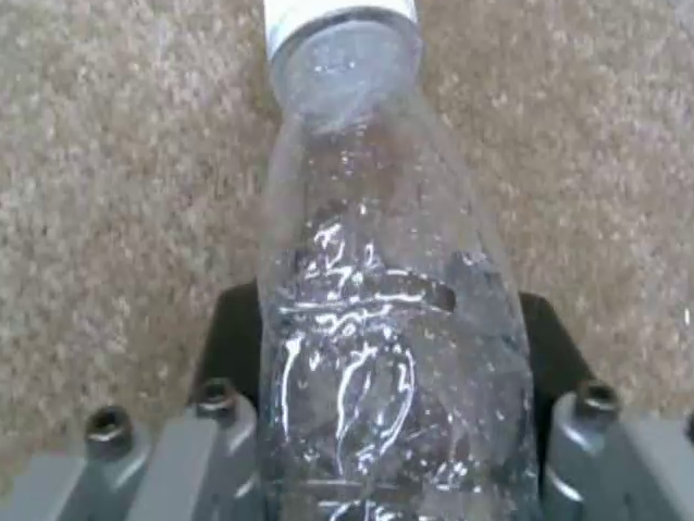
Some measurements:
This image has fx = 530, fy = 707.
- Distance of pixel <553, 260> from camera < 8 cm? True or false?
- false
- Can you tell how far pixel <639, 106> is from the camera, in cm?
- It's roughly 17.0 cm from the lens.
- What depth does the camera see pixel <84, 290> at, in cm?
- Approximately 11.2 cm.
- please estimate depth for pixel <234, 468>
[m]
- Somewhere near 0.078 m.
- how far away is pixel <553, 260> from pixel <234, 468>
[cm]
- About 10.3 cm, straight-line.
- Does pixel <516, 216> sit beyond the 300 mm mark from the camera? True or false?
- false
